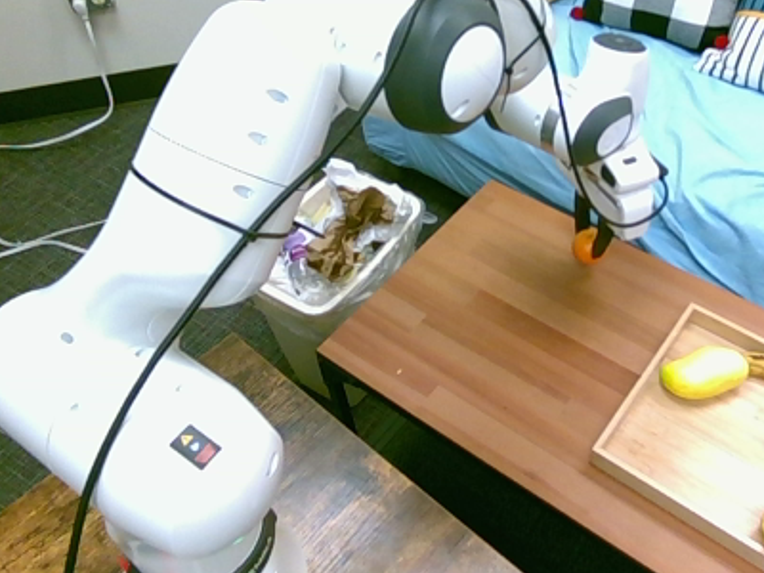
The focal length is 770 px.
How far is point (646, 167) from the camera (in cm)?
101.6
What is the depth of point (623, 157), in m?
1.019
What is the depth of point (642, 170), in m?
1.011
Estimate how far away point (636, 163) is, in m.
1.017
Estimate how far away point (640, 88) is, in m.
0.968
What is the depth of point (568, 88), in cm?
93.4
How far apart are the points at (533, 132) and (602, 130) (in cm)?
8.6
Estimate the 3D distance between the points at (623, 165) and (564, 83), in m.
0.145
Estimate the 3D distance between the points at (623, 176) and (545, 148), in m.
0.124
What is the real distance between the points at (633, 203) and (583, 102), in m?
0.177
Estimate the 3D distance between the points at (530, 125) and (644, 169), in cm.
17.8
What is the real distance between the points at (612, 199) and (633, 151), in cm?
7.4
